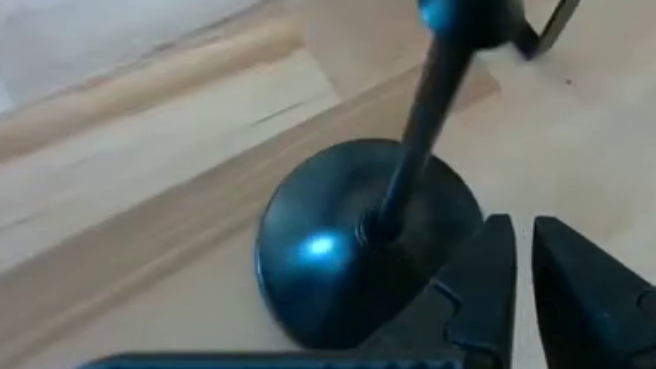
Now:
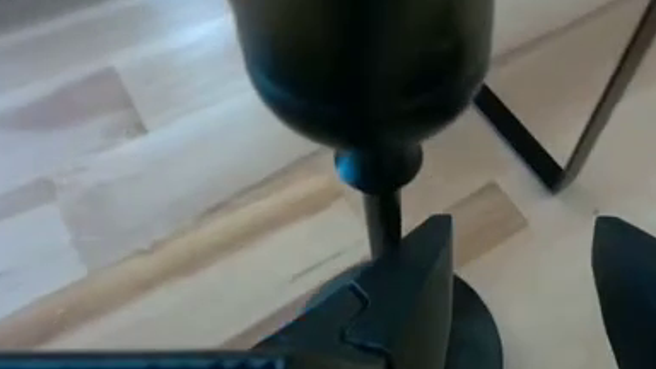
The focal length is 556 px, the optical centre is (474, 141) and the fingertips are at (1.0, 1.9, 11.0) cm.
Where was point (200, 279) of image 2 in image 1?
[149, 120]
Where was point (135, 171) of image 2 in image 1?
[67, 0]
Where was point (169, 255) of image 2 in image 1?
[111, 92]
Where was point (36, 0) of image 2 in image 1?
out of view
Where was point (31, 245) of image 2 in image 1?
out of view
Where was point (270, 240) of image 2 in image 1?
[226, 85]
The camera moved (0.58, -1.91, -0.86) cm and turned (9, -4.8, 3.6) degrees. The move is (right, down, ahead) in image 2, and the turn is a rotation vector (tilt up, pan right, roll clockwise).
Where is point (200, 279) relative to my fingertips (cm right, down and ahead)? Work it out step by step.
Match in image 1: (149, 120)
Lens distortion: small
Without the rotation = (149, 120) rotated by (-9, 4.8, -3.6) degrees = (208, 225)
Shift in y = 225 - 279 = -54 px
Pixels from centre = 225 - 141 = 84 px
Depth = (focal length × move down - pixels from centre × move ahead) / shift = (556 × (-1.91) - 84 × (-0.86)) / (-54) = (-1061.96 - (-72.24)) / (-54) = -989.72 / (-54) = 18.3 cm
Right of the camera = (x - centre x) × depth / focal length = (200 - 474) × 18.3 / 556 = -9.0 cm
Down from the camera = (y - centre y) × depth / focal length = (279 - 141) × 18.3 / 556 = 4.5 cm
Offset = (right, down, depth) - fingertips = (-9.0, 4.5, 18.3) - (1.0, 1.9, 11.0) = (-10.0, 2.6, 7.3) cm
Between the fingers? no
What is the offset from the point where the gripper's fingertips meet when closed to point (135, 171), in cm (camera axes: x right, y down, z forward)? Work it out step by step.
Match in image 1: (67, 0)
Lens distortion: small
Without the rotation = (67, 0) rotated by (-9, 4.8, -3.6) degrees = (138, 117)
Shift in y = 117 - 171 = -54 px
Pixels from centre = 117 - 141 = -24 px
Depth = (focal length × move down - pixels from centre × move ahead) / shift = (556 × (-1.91) - (-24) × (-0.86)) / (-54) = (-1061.96 - 20.64) / (-54) = -1082.6 / (-54) = 20.0 cm
Right of the camera = (x - centre x) × depth / focal length = (135 - 474) × 20.0 / 556 = -12.2 cm
Down from the camera = (y - centre y) × depth / focal length = (171 - 141) × 20.0 / 556 = 1.1 cm
Offset = (right, down, depth) - fingertips = (-12.2, 1.1, 20.0) - (1.0, 1.9, 11.0) = (-13.2, -0.8, 9.0) cm
Between the fingers? no
